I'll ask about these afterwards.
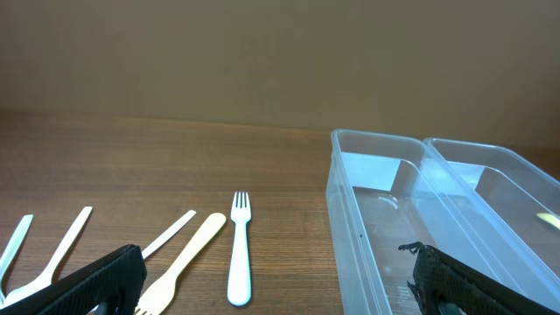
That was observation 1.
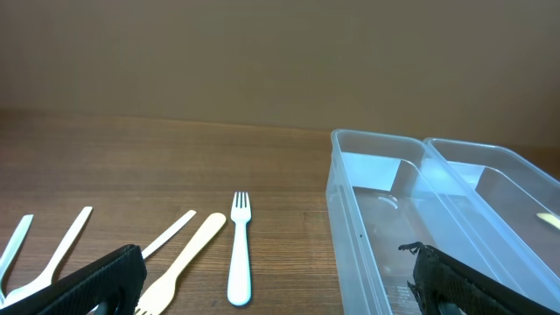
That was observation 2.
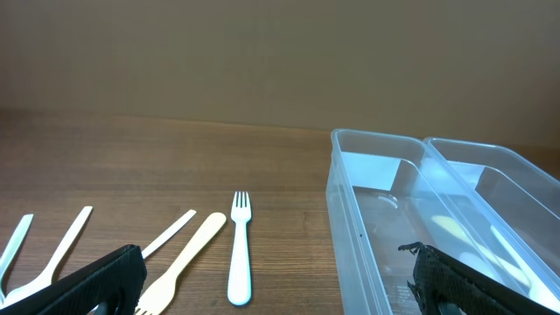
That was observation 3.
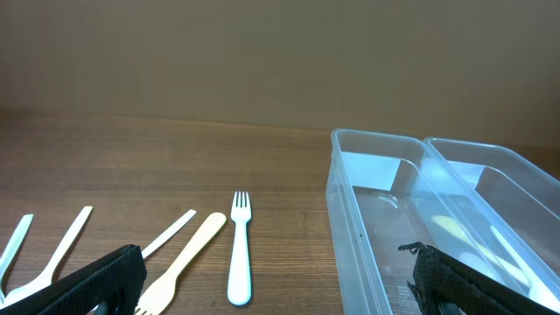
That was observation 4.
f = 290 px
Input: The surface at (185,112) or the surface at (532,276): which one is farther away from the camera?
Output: The surface at (185,112)
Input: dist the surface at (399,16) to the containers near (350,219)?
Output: 0.446 m
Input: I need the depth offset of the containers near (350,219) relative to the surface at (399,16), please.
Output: -0.271 m
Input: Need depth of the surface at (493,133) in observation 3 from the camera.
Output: 0.668 m
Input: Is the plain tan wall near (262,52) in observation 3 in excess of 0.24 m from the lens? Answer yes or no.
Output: Yes
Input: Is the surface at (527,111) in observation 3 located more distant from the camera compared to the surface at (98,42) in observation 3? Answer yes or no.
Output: Yes
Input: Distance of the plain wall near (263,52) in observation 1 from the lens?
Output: 0.541 m
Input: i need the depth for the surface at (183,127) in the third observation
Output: 0.565 m
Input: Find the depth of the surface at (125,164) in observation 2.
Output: 0.435 m
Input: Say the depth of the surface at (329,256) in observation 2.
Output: 0.324 m
